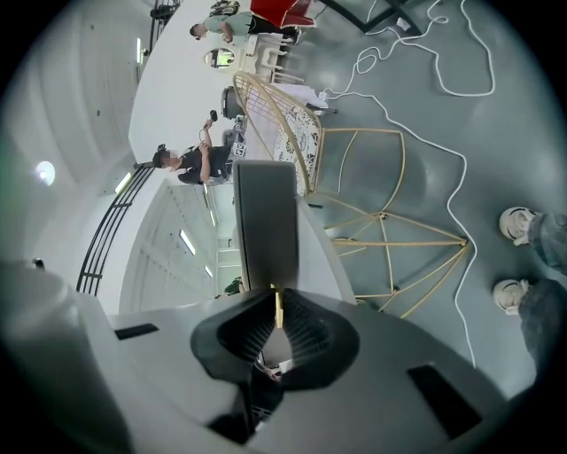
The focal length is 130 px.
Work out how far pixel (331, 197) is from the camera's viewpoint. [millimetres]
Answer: approximately 1024 mm
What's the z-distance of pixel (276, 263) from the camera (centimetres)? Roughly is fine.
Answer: approximately 12 cm
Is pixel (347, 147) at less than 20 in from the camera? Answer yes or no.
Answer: no
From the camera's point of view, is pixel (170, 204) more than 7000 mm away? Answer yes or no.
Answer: no
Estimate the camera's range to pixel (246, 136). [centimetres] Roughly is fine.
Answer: approximately 84 cm
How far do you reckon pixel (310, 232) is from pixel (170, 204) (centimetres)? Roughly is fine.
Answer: approximately 415 cm
